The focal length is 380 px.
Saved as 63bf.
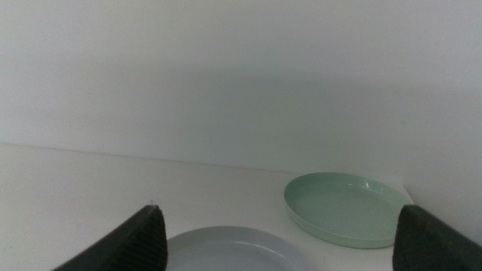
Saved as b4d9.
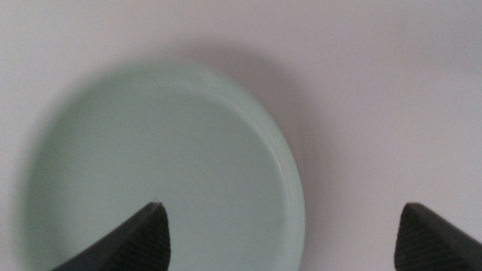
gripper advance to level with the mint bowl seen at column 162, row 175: 12.8 cm.
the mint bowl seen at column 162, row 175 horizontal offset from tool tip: 7.4 cm to the left.
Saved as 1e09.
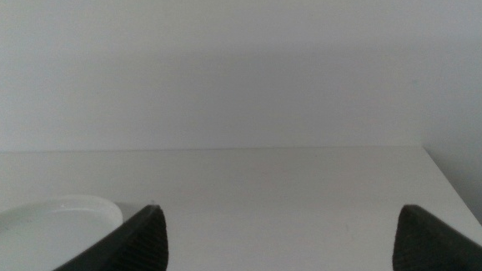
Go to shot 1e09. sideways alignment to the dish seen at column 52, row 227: 25.4 cm to the left.
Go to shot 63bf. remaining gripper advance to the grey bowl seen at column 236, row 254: 25.7 cm.
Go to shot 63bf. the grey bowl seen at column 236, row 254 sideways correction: 3.6 cm to the left.
